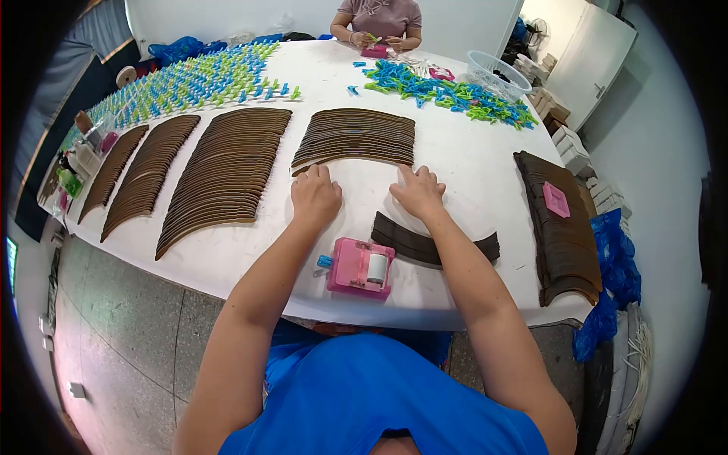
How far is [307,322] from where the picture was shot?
1011 mm

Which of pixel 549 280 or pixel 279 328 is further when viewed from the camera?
pixel 279 328

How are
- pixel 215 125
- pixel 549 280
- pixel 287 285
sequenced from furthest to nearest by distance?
pixel 215 125 > pixel 549 280 > pixel 287 285

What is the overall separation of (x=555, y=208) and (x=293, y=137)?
767mm

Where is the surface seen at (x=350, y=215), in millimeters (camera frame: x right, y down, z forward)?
(-26, -31, 497)

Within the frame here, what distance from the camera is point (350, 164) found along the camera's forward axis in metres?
0.55

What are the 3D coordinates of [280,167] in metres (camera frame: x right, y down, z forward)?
(-0.199, -0.151, 0.524)

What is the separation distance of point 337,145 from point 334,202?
0.18m

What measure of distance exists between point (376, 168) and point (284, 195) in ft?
0.75

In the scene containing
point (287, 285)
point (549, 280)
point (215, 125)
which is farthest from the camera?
point (215, 125)

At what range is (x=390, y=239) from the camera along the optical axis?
466 mm

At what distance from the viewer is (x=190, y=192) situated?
0.47 metres

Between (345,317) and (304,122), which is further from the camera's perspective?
(304,122)

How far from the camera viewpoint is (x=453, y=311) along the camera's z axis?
17.28 inches

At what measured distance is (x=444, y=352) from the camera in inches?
21.80

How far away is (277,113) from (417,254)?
0.55 m

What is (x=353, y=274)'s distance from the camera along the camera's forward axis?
0.40 meters

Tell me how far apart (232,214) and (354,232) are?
27.8cm

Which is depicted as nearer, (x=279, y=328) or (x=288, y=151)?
(x=288, y=151)

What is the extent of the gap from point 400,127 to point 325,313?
1.700ft

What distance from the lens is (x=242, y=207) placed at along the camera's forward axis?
1.534 ft

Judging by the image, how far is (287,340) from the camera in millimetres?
563

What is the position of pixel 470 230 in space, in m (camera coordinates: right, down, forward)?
(0.249, 0.002, 0.501)
